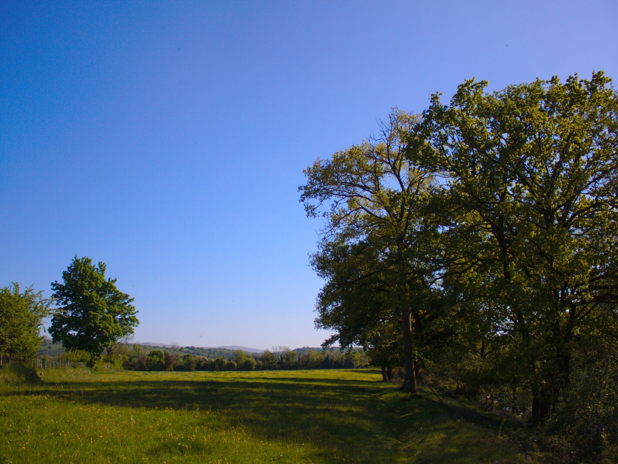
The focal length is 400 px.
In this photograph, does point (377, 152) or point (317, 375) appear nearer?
point (377, 152)

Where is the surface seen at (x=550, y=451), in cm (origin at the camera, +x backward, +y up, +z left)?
(-1165, -634, -698)

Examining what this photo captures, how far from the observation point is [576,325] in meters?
16.4

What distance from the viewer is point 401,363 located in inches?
1543

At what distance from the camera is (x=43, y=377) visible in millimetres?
30252

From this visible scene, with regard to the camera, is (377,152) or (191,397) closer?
(191,397)

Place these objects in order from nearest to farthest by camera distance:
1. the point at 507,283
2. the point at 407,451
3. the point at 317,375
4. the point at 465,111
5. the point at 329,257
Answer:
1. the point at 407,451
2. the point at 507,283
3. the point at 465,111
4. the point at 329,257
5. the point at 317,375

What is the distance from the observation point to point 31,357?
35.3 m

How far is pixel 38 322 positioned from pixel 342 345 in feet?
95.6

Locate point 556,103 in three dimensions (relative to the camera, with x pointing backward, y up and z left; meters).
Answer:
(-18.34, 5.87, -11.27)

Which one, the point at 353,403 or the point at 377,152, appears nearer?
the point at 353,403

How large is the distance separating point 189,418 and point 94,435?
13.3 ft

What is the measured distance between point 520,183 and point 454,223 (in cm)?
362

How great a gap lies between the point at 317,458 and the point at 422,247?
13.2 meters

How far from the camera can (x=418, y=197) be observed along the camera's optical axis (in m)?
22.7

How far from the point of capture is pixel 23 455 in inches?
363

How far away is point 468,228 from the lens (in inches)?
790

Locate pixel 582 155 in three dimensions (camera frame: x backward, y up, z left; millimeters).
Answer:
(-17428, 3303, -11805)

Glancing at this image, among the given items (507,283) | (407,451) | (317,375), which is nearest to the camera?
(407,451)

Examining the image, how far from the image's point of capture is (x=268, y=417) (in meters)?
16.4

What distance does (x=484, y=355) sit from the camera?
22760mm

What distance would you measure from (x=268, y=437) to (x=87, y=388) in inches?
670

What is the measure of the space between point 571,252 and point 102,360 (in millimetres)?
57260
